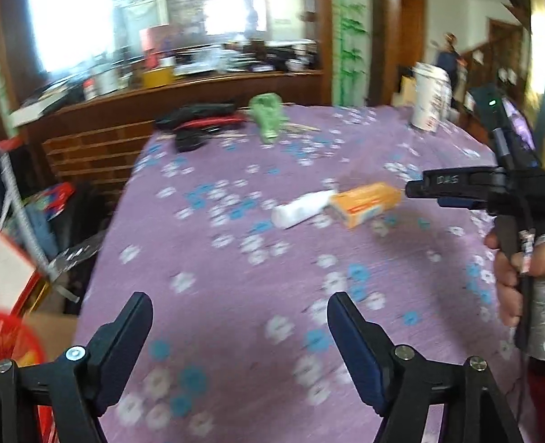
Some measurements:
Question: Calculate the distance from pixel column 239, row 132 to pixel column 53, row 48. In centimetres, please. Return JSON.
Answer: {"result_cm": 99.6}

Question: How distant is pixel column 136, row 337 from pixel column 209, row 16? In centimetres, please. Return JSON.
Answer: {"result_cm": 103.8}

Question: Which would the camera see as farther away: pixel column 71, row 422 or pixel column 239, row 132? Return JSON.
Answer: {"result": "pixel column 239, row 132"}

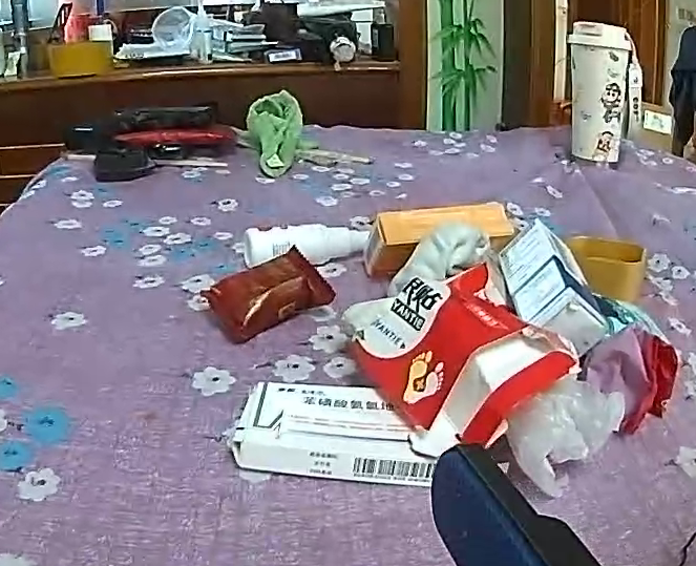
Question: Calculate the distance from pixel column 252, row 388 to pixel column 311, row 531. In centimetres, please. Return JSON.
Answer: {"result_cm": 10.4}

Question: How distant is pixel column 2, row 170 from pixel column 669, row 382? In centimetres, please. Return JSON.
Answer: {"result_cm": 104.1}

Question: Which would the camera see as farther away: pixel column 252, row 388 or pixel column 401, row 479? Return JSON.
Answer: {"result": "pixel column 252, row 388"}

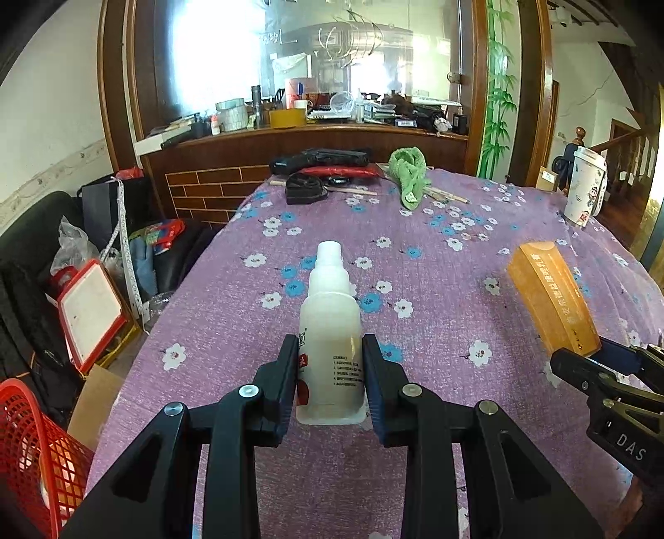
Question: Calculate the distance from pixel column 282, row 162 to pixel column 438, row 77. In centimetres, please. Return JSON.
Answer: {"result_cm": 65.3}

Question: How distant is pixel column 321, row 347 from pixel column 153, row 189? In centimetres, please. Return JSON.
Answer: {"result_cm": 114.6}

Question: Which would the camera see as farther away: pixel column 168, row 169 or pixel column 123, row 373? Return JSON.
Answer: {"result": "pixel column 168, row 169"}

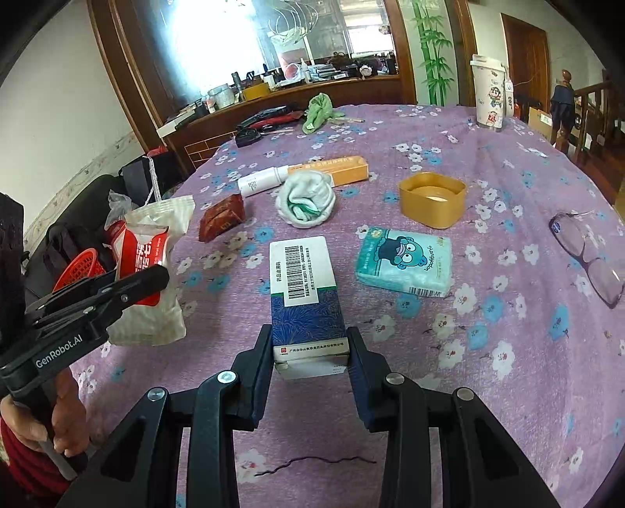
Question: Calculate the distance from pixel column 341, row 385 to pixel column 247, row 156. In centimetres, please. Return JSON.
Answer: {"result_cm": 49.8}

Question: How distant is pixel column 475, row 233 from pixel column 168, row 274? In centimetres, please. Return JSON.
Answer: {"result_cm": 27.0}

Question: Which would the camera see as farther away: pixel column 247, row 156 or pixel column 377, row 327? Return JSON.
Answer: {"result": "pixel column 247, row 156"}

